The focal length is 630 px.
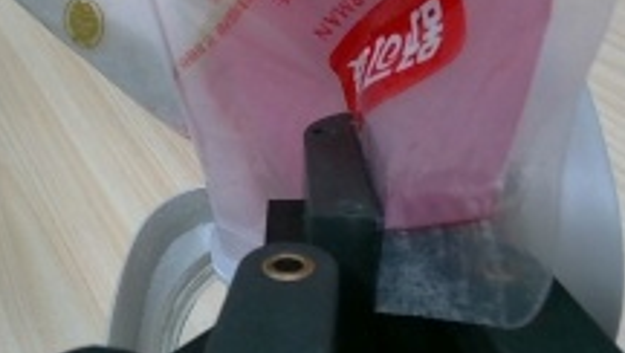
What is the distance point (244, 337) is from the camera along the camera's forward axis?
63mm

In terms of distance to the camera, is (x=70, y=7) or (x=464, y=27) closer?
(x=464, y=27)

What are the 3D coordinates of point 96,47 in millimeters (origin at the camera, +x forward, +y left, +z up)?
(167, 58, 35)

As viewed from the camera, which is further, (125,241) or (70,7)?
(125,241)

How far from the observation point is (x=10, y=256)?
11.71 inches

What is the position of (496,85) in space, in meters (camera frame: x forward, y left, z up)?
(0.073, -0.021, 0.011)

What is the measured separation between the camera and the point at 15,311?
0.281 metres

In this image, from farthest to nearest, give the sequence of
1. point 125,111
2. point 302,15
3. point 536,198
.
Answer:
point 125,111 > point 302,15 > point 536,198

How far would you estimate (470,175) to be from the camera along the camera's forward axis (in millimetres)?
75

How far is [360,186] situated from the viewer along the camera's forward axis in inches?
3.42

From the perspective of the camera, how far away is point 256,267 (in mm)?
74

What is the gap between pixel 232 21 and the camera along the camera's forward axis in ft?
0.415

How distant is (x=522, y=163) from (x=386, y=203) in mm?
19

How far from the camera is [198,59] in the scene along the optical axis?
0.143 metres

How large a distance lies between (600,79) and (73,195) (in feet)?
0.895

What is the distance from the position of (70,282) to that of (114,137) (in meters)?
0.083

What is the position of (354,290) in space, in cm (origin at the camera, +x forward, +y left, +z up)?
(8.2, -0.5, -1.5)

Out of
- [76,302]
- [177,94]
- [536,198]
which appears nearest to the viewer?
[536,198]

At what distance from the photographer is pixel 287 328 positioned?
0.212 feet

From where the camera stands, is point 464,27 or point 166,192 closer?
point 464,27

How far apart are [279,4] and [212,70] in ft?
0.113

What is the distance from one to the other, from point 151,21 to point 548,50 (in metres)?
0.112

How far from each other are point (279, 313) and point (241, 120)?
0.081m
